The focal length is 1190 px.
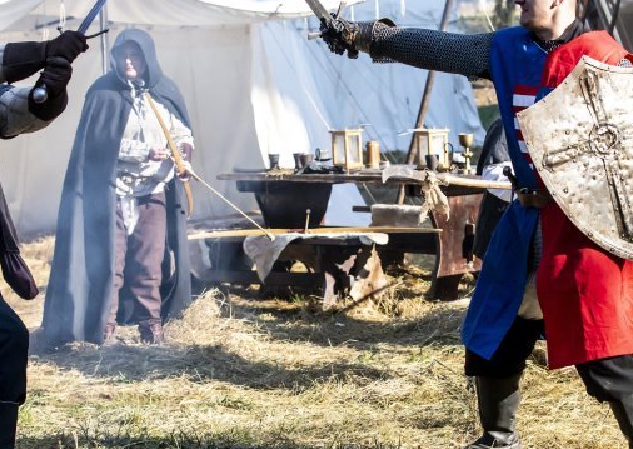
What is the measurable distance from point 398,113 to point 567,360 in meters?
10.2

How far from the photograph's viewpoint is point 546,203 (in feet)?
11.4

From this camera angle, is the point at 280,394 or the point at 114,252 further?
the point at 114,252

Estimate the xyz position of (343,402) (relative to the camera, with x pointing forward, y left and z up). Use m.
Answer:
(4.93, -0.11, -0.73)

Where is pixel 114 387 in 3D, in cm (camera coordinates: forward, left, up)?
(536, 90, -72)

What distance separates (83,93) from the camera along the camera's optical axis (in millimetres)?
9919

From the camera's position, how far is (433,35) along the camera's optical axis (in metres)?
3.68

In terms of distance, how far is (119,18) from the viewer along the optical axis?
8.62 metres

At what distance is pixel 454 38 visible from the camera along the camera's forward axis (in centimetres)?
366

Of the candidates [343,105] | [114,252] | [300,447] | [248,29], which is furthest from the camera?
[343,105]

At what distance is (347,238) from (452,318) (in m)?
0.90

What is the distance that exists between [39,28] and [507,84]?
588 cm

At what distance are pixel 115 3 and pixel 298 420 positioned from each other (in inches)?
188

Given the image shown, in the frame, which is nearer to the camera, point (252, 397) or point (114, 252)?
point (252, 397)

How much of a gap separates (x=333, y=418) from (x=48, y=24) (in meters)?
5.13

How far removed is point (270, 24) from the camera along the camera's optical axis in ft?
32.0

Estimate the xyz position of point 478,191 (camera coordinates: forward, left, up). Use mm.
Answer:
(7135, -975, 196)

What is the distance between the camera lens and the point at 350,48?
372cm

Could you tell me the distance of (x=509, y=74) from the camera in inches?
138

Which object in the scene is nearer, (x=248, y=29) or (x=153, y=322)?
(x=153, y=322)

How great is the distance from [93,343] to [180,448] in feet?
7.28

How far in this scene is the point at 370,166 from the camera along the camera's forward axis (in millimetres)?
7532

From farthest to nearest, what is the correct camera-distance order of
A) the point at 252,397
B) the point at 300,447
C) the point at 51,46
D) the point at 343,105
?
the point at 343,105 > the point at 252,397 > the point at 300,447 > the point at 51,46
